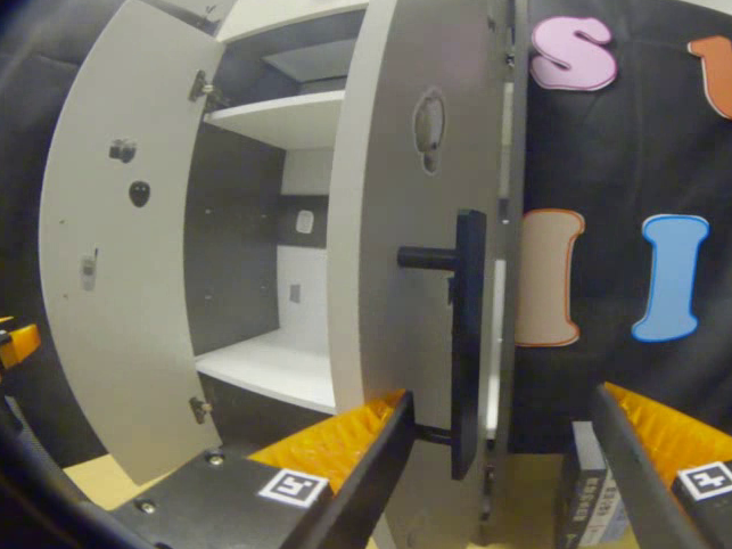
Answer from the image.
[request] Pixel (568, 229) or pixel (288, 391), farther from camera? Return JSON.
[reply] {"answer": "pixel (568, 229)"}
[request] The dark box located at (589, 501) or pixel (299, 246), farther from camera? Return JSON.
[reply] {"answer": "pixel (299, 246)"}
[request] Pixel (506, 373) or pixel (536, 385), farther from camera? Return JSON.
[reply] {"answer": "pixel (536, 385)"}
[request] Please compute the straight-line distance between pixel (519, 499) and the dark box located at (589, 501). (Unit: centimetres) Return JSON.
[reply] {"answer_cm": 27.5}
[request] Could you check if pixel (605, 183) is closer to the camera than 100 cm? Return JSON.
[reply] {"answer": true}
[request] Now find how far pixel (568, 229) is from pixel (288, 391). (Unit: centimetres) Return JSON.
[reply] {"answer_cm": 58.7}
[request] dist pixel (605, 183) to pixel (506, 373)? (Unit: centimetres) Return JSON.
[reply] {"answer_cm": 47.9}
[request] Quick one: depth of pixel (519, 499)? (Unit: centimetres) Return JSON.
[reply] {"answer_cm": 59.0}
